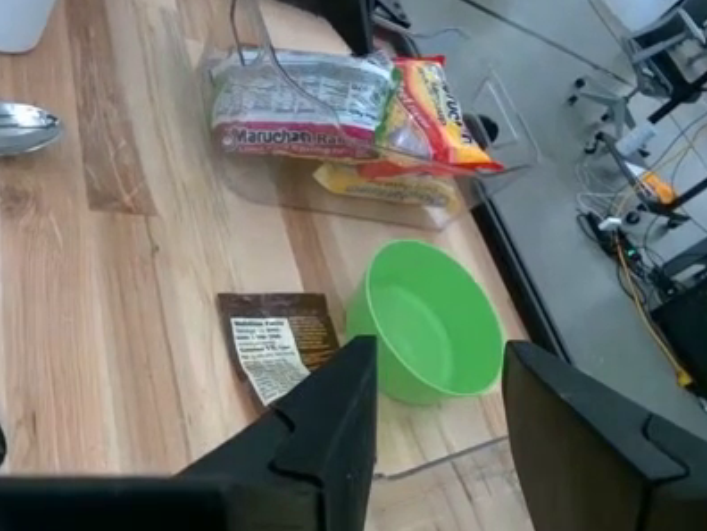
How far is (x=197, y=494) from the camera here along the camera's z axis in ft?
0.116

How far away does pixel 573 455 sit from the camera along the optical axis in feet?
0.236

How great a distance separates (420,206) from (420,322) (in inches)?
4.53

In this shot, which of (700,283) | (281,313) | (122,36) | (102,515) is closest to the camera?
(102,515)

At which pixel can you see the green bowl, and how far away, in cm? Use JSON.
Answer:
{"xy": [431, 319], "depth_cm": 45.1}

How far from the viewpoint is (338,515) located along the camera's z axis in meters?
0.067

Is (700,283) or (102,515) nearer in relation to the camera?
(102,515)

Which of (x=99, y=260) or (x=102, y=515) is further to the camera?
(x=99, y=260)

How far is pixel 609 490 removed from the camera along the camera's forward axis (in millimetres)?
63

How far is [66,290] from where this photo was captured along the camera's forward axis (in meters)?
0.310

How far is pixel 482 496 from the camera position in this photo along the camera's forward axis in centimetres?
39.0

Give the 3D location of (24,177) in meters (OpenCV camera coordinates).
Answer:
(-0.182, -0.049, 0.332)

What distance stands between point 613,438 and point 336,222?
0.401m

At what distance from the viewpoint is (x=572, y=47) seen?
14.395 feet

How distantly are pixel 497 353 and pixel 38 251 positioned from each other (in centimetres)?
29.4

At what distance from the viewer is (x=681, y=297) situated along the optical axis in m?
2.702

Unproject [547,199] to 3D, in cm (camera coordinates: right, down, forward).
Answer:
(98.2, -33.4, 286.7)

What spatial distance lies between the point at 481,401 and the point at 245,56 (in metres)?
0.305
